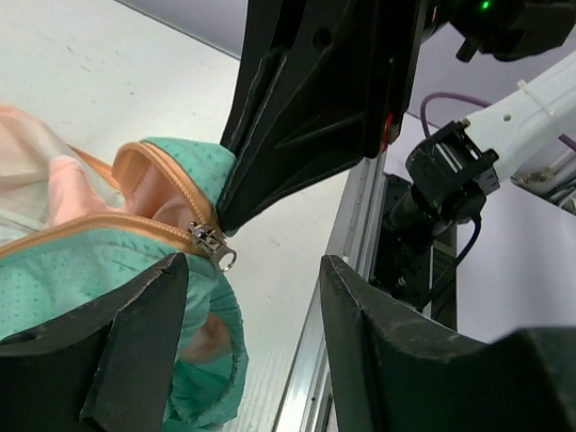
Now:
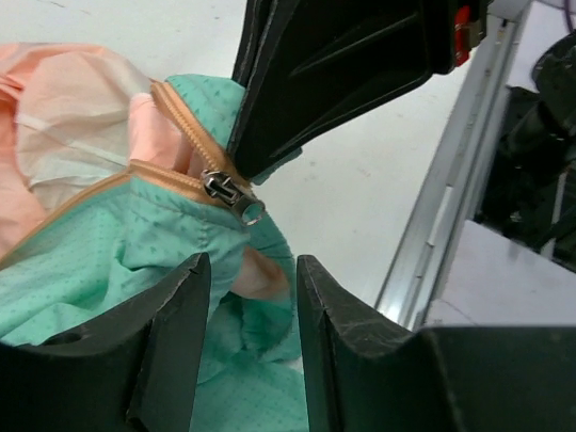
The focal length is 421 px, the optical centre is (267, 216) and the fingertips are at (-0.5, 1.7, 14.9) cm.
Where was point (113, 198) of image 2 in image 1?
[36, 257]
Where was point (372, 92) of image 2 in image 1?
[319, 168]
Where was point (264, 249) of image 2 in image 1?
[213, 300]
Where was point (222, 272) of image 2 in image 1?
[192, 319]
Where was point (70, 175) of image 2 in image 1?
out of view
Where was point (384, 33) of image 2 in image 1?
[340, 125]
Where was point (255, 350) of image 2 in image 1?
[187, 415]
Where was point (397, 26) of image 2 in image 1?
[349, 121]
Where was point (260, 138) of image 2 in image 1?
[246, 197]
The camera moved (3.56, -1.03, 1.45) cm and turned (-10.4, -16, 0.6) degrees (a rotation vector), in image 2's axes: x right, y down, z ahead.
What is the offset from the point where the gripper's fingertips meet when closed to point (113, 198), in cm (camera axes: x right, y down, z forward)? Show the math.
Same point in image 1: (36, 257)
Lens distortion: small
With the camera's turn undone = (36, 257) rotated by (10.4, 16, -0.6) degrees = (172, 181)
Shift in x = 172 - 113 = 59 px
Pixels from centre = 172 - 267 = -95 px
Depth = (focal length · move right - pixels from centre · move ahead) / shift = (421 · 3.56 - (-95) · 1.45) / 59 = (1498.76 - (-137.75)) / 59 = 1636.51 / 59 = 27.7 cm
Right of the camera = (x - centre x) · depth / focal length = (113 - 267) · 27.7 / 421 = -10.1 cm
Down from the camera = (y - centre y) · depth / focal length = (198 - 216) · 27.7 / 421 = -1.2 cm
Offset = (right, down, depth) - fingertips = (-10.1, -1.2, 27.7) - (-0.5, 1.7, 14.9) = (-9.6, -2.9, 12.8) cm
If I closed now, would that point be between the fingertips? no
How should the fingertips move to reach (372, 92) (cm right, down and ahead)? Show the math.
Same point in image 1: (319, 168)
Lens distortion: small
With the camera's turn undone = (319, 168) rotated by (10.4, 16, -0.6) degrees = (450, 79)
Shift in x = 450 - 372 = 78 px
Pixels from centre = 450 - 267 = 183 px
Depth = (focal length · move right - pixels from centre · move ahead) / shift = (421 · 3.56 - 183 · 1.45) / 78 = (1498.76 - 265.35) / 78 = 1233.41 / 78 = 15.8 cm
Right of the camera = (x - centre x) · depth / focal length = (372 - 267) · 15.8 / 421 = 3.9 cm
Down from the camera = (y - centre y) · depth / focal length = (92 - 216) · 15.8 / 421 = -4.7 cm
Offset = (right, down, depth) - fingertips = (3.9, -4.7, 15.8) - (-0.5, 1.7, 14.9) = (4.4, -6.4, 0.9) cm
If I closed now, would that point be between the fingertips? no
